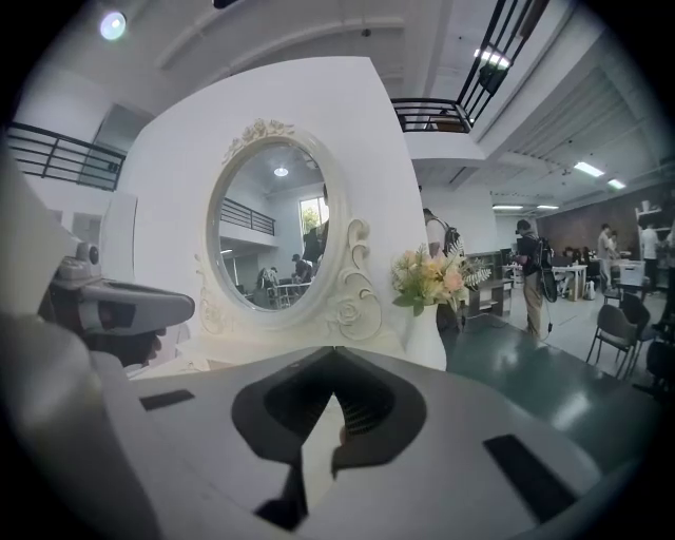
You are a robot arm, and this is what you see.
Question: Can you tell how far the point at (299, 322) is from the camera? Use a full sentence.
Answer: Measured from the camera, the point at (299, 322) is 16.2 inches away.

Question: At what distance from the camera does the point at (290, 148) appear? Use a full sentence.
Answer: The z-distance from the camera to the point at (290, 148) is 16.7 inches.

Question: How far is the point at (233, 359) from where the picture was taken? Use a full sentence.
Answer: The point at (233, 359) is at a depth of 14.2 inches.

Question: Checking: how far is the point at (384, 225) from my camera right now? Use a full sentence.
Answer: The distance from the camera to the point at (384, 225) is 15.7 inches.

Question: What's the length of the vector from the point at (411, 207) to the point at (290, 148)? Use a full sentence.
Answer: Measured point to point, the point at (411, 207) and the point at (290, 148) are 16.2 inches apart.

